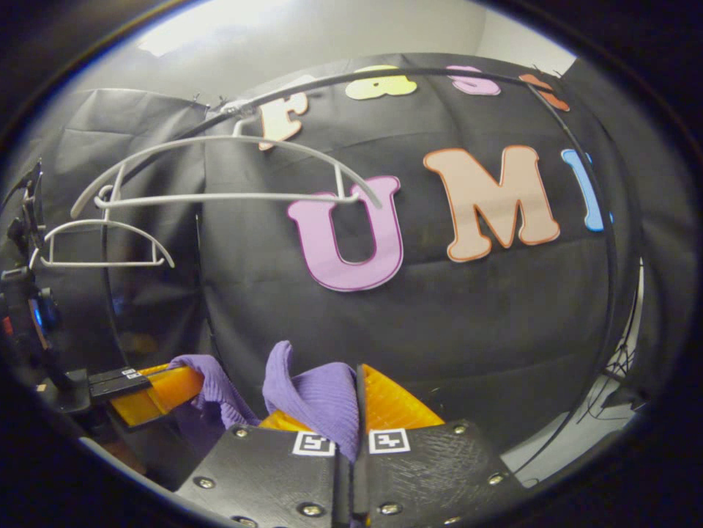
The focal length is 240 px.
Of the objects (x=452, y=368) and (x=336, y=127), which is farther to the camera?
(x=336, y=127)

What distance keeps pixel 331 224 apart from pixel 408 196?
20.5 centimetres

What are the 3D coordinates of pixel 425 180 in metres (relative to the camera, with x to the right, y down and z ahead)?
(0.177, -0.227, 0.507)

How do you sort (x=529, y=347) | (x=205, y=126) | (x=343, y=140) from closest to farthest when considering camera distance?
(x=205, y=126)
(x=529, y=347)
(x=343, y=140)

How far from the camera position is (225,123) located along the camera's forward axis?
2.204ft

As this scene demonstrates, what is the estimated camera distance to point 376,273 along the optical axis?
21.51 inches

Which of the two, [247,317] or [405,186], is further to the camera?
[247,317]

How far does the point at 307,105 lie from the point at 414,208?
0.558 m

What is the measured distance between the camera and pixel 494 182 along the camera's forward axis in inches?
17.83

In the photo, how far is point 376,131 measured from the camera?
1.780ft

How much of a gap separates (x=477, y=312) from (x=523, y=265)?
17.4 cm

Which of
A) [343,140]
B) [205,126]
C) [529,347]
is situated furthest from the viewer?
[343,140]

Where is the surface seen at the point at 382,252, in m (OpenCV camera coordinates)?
(0.073, -0.030, 0.543)

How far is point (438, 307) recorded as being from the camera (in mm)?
509

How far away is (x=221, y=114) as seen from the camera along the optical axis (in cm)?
23.3

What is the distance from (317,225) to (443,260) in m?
0.323

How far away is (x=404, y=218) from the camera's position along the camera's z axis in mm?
527

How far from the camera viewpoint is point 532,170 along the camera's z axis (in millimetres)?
425

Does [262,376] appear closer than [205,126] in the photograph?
No

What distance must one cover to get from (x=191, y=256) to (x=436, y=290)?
703mm

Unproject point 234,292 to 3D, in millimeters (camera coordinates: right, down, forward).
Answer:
(-333, 90, 607)

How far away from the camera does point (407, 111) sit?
52.6 centimetres

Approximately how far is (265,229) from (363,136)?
1.320ft
